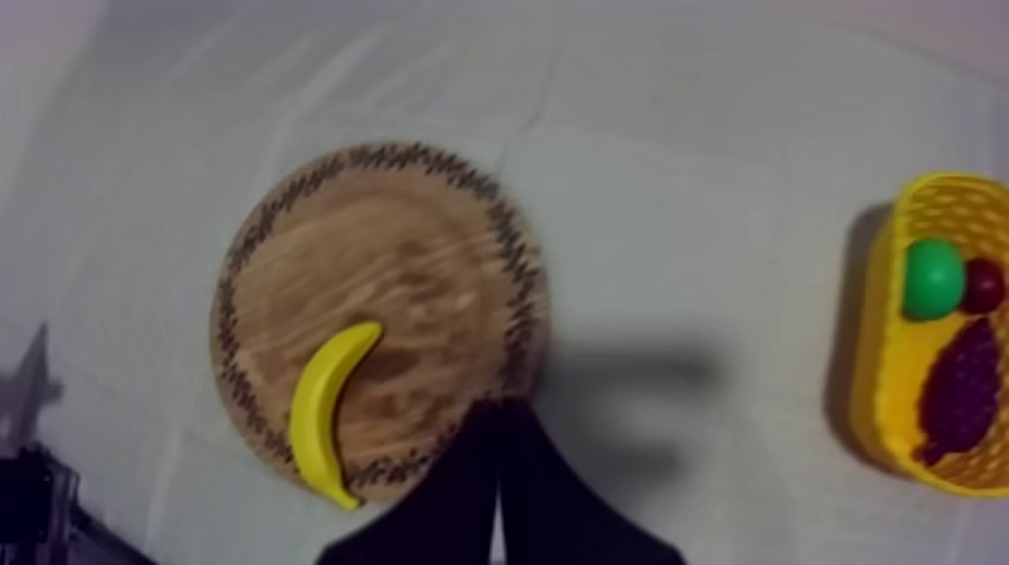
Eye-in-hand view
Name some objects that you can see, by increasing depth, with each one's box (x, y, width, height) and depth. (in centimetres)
purple grape bunch: [919, 317, 81, 149], 33.3 cm
green ball: [904, 239, 61, 81], 35.2 cm
dark red ball: [961, 258, 45, 56], 35.9 cm
yellow plastic basket: [850, 173, 159, 324], 39.3 cm
yellow banana: [288, 322, 95, 187], 41.5 cm
round wooden board: [212, 144, 336, 356], 47.4 cm

